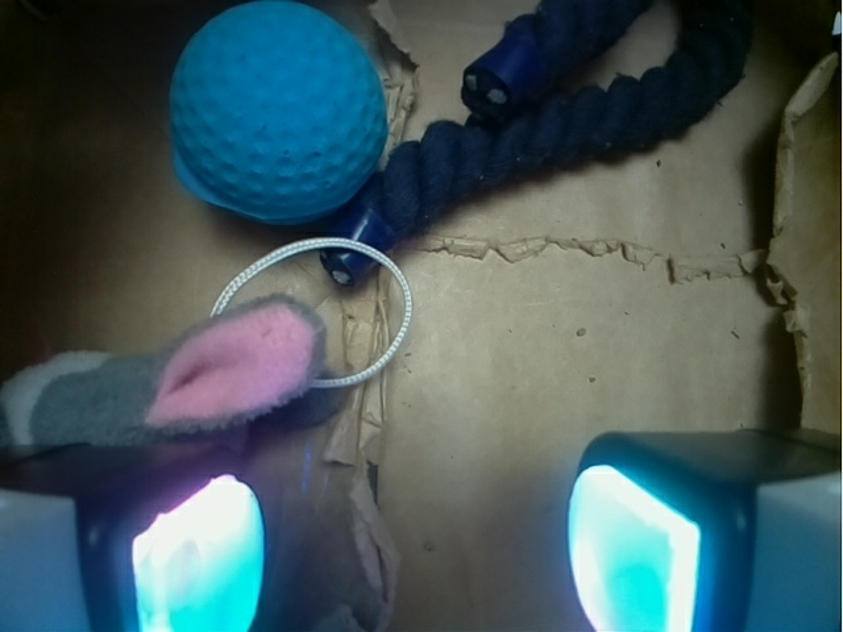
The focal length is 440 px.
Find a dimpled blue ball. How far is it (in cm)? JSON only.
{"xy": [279, 108], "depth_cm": 6.8}
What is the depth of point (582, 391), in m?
0.105
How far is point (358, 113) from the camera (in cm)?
7.5
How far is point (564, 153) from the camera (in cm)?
9.9
